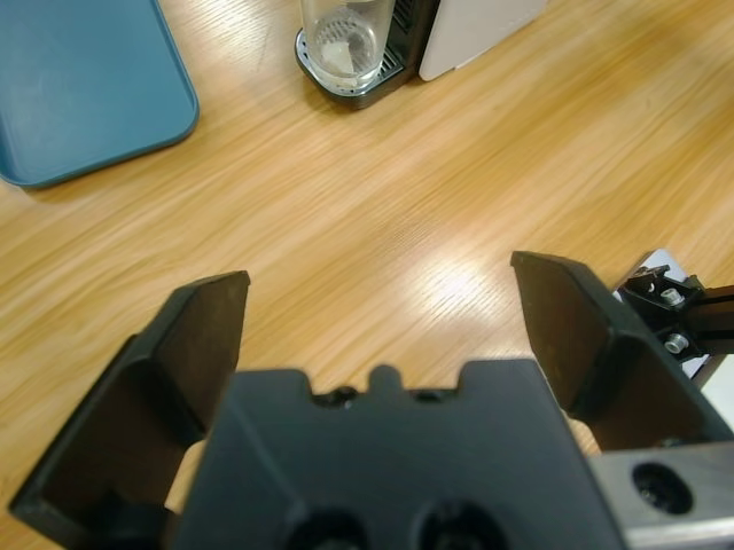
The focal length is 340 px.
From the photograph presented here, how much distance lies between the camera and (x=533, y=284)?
0.11 metres

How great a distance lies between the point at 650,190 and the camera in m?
0.36

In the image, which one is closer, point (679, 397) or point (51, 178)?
point (679, 397)

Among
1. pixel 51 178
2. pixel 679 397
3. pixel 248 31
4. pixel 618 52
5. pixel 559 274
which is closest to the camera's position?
pixel 679 397

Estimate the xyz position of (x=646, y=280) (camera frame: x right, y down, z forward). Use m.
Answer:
(0.247, -0.016, 0.308)

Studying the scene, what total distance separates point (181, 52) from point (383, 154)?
8.22 inches

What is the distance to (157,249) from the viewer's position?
0.28 metres

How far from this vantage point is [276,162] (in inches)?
12.13

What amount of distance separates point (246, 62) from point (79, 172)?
0.573 ft

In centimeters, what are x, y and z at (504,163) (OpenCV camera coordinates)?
(12.9, -13.4, 34.0)

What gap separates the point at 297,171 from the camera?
0.31 metres

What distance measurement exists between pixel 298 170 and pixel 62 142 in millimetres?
199

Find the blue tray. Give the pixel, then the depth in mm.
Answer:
(80, 86), 291 mm

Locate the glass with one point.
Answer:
[345,39]

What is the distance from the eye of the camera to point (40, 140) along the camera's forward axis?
280 mm

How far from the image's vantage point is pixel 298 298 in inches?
11.54

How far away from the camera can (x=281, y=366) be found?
0.28 meters

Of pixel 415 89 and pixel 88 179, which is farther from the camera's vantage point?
pixel 415 89

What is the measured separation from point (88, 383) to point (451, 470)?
32.1cm
